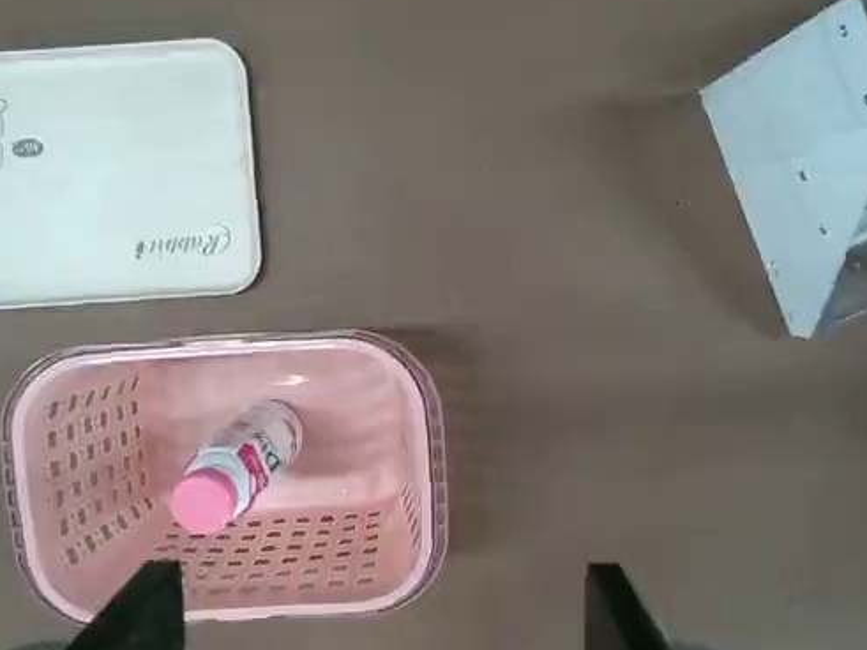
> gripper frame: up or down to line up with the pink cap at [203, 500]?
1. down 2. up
1.
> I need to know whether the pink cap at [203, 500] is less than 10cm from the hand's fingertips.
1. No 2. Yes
1.
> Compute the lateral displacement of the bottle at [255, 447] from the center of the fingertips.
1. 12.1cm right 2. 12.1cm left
2.
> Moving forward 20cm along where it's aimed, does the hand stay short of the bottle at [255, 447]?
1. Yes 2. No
1.
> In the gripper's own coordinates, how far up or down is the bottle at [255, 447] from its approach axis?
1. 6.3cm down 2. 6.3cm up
1.
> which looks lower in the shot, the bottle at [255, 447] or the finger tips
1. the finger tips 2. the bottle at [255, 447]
1.
